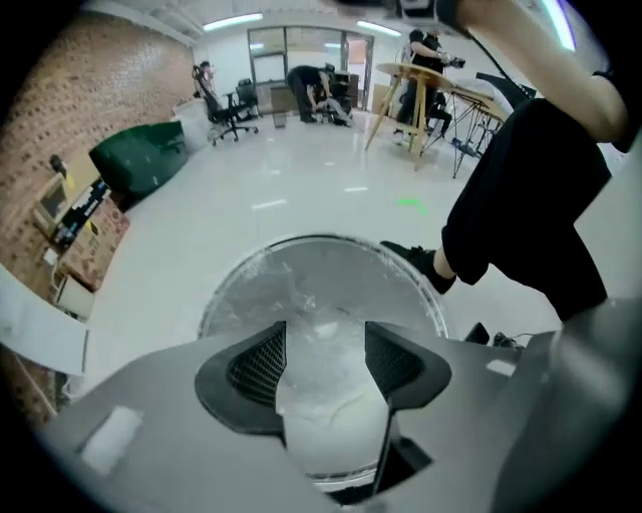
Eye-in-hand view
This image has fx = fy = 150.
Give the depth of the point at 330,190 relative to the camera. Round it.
0.78m
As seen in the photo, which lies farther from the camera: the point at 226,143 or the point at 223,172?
the point at 226,143
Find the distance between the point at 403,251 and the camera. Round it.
0.47m
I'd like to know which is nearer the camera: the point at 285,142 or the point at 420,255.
the point at 420,255
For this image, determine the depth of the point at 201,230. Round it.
0.61m
